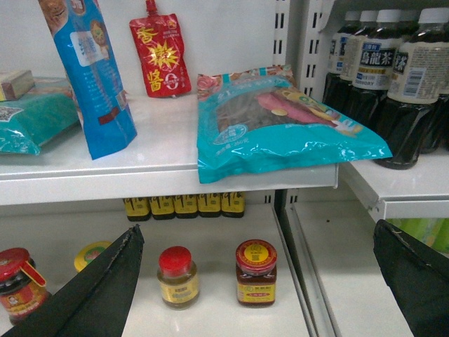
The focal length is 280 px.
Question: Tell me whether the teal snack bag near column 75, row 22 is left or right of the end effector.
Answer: Left, no doubt.

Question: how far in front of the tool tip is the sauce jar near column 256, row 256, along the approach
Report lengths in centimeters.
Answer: About 26.6 centimeters.

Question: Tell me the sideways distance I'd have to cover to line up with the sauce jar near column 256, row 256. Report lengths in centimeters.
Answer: 3.7 centimeters to the right, roughly.

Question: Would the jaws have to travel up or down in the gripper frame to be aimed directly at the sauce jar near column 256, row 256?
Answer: The gripper should go down.

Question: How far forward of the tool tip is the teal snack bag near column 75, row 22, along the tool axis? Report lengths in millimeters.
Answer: It's 259 millimeters.

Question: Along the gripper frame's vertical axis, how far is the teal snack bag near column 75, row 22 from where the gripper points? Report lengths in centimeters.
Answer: Go 5.9 centimeters up.

